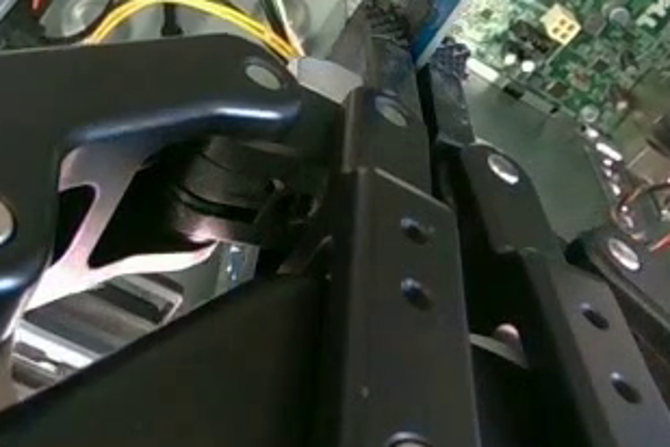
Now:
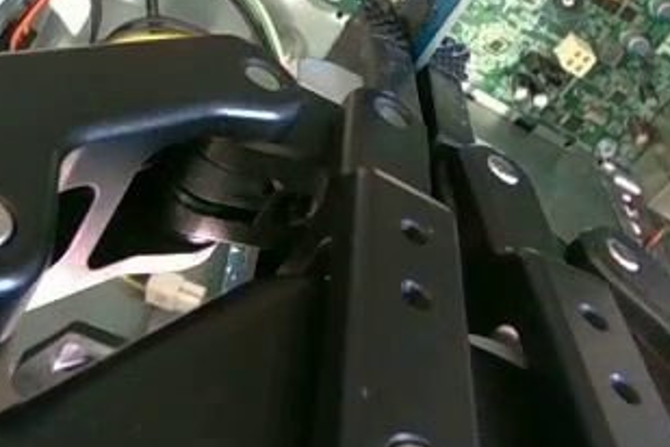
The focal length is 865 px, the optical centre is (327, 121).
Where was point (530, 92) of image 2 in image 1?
[518, 58]
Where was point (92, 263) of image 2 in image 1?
on the gripper
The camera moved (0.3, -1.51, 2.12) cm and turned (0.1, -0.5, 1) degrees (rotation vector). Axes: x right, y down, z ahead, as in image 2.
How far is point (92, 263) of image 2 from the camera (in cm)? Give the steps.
Match in image 1: it moves with the camera, so can't triangulate
Depth ~ 10.0 cm
